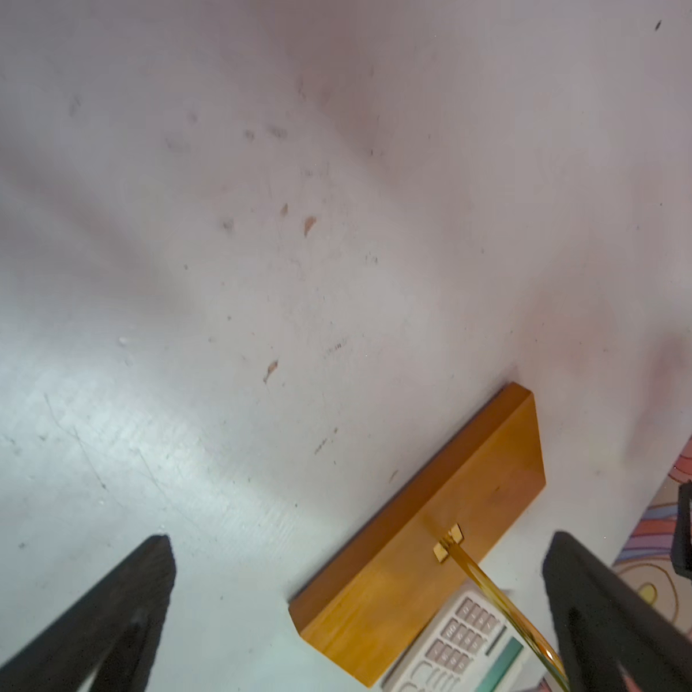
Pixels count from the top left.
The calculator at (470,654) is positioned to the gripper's right.
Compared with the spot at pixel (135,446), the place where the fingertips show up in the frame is lower.
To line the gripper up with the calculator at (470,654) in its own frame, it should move 5 in to the right and 14 in down.
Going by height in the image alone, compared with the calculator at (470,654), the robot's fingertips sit higher.
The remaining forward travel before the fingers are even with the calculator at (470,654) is 6 in.
